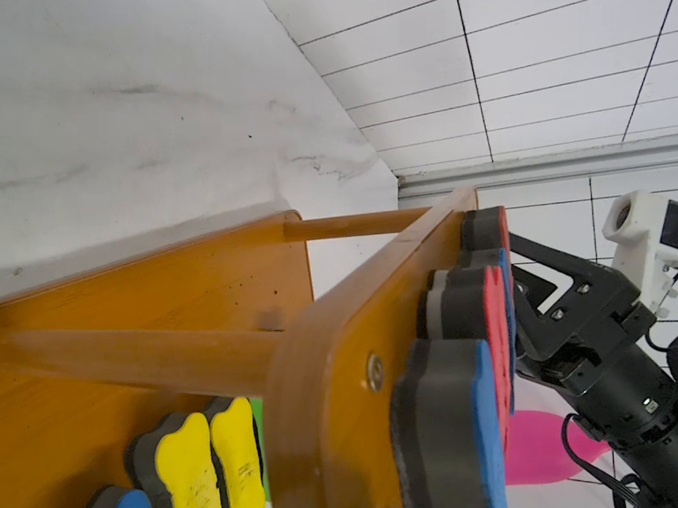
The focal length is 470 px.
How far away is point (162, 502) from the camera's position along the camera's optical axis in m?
0.194

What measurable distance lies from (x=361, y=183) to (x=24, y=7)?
449mm

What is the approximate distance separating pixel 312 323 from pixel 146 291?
0.163 meters

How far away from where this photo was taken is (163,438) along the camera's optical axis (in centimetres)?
19.6

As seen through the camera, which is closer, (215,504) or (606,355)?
(215,504)

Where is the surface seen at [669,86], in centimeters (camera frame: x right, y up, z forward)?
(35.0, 17.0, 58.2)

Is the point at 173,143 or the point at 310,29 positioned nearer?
the point at 173,143

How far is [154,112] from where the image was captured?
250 mm

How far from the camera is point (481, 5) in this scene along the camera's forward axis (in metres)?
0.442

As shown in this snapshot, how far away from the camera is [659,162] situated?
27.59 inches

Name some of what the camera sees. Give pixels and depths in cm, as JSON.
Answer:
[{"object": "translucent orange plastic two-tier shelf", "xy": [20, 427], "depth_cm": 15.5}]

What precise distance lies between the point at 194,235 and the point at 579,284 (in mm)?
212

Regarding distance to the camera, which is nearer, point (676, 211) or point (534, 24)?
point (676, 211)

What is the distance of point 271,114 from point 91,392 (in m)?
0.262

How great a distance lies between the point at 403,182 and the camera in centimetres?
80.8

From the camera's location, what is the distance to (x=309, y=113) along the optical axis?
46.1cm

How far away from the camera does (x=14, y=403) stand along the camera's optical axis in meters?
0.153

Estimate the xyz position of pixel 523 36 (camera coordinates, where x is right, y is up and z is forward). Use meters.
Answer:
(0.169, 0.192, 0.488)
